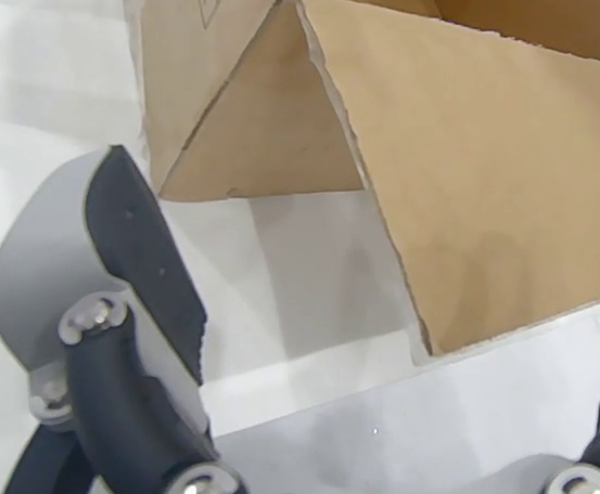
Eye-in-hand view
For this image, determine the depth of point [386, 111].
A) 152mm
B) 40mm
C) 78mm
A)

the depth at point [322, 99]?
A) 142mm
B) 228mm
B)

Find the depth of point [292, 89].
A) 349mm
B) 215mm
B)

Estimate the camera's range to point [262, 280].
A) 163mm
B) 303mm
B)

So how far away from us is point [168, 217] in this picture?
A) 293mm
B) 138mm
C) 201mm
D) 426mm
A)

